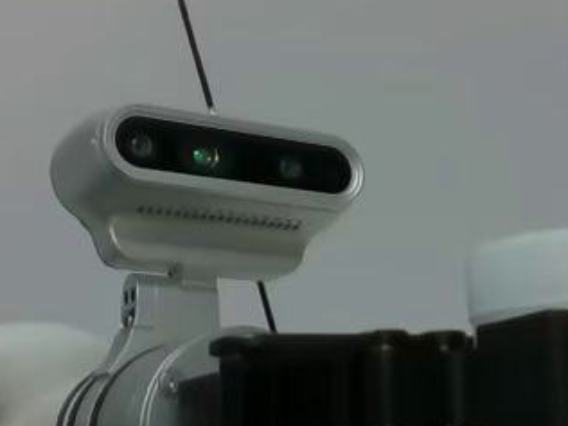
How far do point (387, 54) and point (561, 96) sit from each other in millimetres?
124

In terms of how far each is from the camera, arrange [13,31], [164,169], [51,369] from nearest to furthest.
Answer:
[164,169]
[51,369]
[13,31]

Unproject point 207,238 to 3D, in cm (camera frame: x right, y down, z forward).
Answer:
(-2.3, 0.8, 33.6)

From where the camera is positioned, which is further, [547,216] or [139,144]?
[547,216]

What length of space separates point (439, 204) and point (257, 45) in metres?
0.165

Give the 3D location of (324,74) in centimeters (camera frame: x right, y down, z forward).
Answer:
(2.7, -9.3, 73.5)

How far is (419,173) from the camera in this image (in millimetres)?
750

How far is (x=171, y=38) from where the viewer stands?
0.724 meters

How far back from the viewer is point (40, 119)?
0.726m

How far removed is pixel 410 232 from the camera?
2.485ft

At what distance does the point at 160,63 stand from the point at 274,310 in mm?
185

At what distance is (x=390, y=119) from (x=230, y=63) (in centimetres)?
11.4

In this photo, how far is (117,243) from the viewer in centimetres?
32.6

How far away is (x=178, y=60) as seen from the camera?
727mm

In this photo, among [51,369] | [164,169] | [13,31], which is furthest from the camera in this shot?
[13,31]

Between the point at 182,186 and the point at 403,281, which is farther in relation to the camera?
the point at 403,281

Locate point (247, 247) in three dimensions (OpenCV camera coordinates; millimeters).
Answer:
(-12, 11, 344)

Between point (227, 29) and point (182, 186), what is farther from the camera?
point (227, 29)

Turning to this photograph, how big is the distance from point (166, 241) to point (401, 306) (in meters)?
0.453

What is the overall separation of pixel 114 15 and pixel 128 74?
38 millimetres

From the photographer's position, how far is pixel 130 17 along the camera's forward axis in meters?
0.720

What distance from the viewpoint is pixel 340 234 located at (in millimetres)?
755

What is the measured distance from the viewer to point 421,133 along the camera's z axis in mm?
745
